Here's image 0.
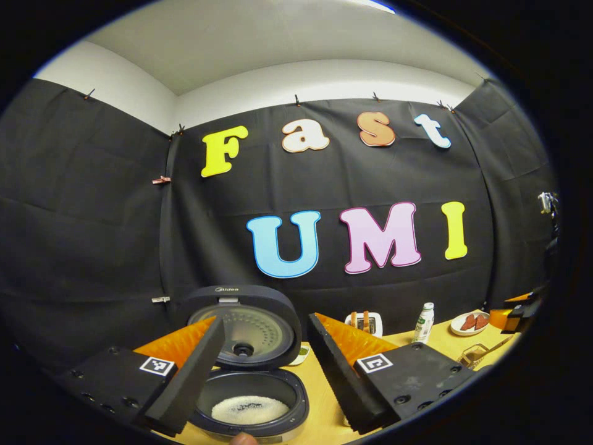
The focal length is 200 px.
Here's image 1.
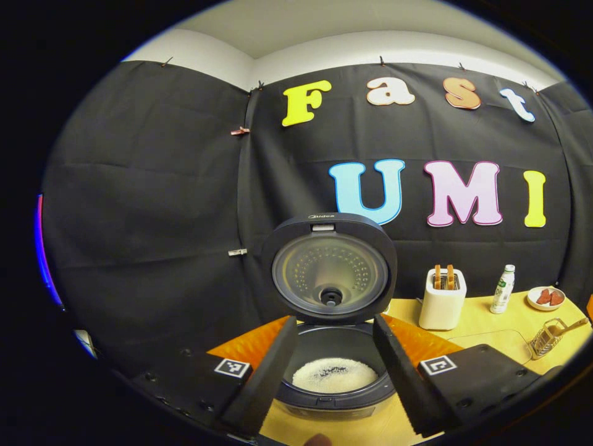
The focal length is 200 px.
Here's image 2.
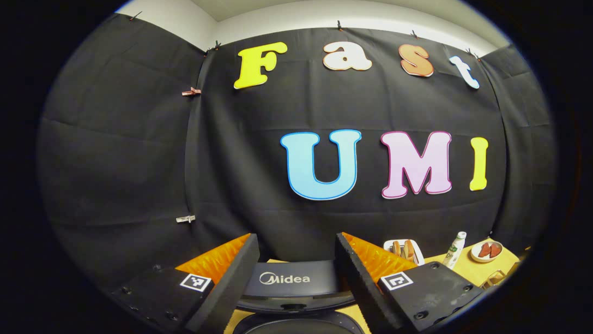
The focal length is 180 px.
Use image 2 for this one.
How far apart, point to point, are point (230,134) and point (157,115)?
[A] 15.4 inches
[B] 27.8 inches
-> [A]
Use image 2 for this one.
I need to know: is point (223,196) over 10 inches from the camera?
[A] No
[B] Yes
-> [B]
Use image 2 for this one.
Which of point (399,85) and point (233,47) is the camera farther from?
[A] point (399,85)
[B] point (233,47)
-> [B]
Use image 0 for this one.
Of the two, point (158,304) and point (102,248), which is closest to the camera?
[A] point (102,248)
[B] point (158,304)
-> [A]
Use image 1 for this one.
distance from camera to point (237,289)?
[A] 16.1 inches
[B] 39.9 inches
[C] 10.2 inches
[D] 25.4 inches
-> [B]
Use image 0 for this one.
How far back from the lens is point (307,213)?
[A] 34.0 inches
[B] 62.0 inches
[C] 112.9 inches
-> [A]
